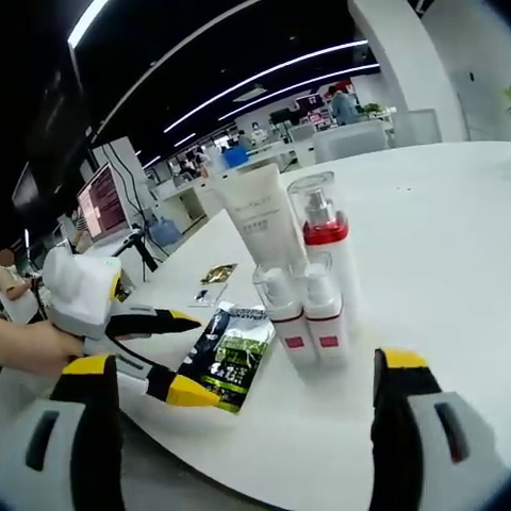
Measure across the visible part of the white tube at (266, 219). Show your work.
Physical size ≈ 4.9 cm
Edges: (238, 229), (290, 211)
Size in pixels = √((290 - 238)² + (229 - 211)²) = 55 px
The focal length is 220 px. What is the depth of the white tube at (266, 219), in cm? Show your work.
Distance from the camera = focal length · physical size / size in pixels = 220 · 4.9 / 55 = 19.6 cm
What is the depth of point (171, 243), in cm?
340.6
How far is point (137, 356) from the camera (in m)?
0.17
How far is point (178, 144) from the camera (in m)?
5.07
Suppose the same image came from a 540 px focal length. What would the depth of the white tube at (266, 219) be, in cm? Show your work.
Distance from the camera = focal length · physical size / size in pixels = 540 · 4.9 / 55 = 48.1 cm
